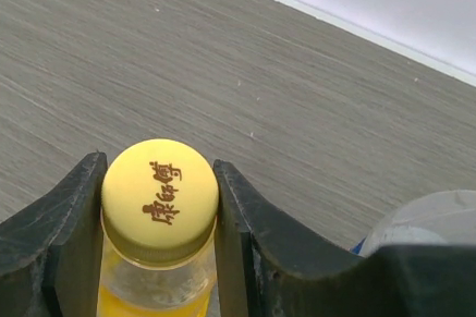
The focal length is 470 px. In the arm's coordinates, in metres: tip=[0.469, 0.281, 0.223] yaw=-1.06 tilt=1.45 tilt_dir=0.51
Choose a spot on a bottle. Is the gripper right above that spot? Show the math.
Bottle: pixel (158, 273)
Spot straight below the gripper: (159, 170)
Error right in the picture ≈ 0.001 m
Error up in the picture ≈ -0.034 m
Picture right, in the arm's axes = (cos(yaw), sin(yaw)) = (cos(-1.06), sin(-1.06)) = (0.489, -0.872)
Picture up, in the arm's axes = (-sin(yaw), cos(yaw)) = (0.872, 0.489)
Move = error right · picture right + error up · picture up = 0.001 · (0.489, -0.872) + (-0.034) · (0.872, 0.489) = (-0.029, -0.017) m
Goal = tip + move = (0.469, 0.281) + (-0.029, -0.017) = (0.440, 0.264) m
Length of the move = √((-0.029)² + (-0.017)²) = 0.034 m
Lined up (within 0.02 m)? 0.034 ≥ 0.02, so no
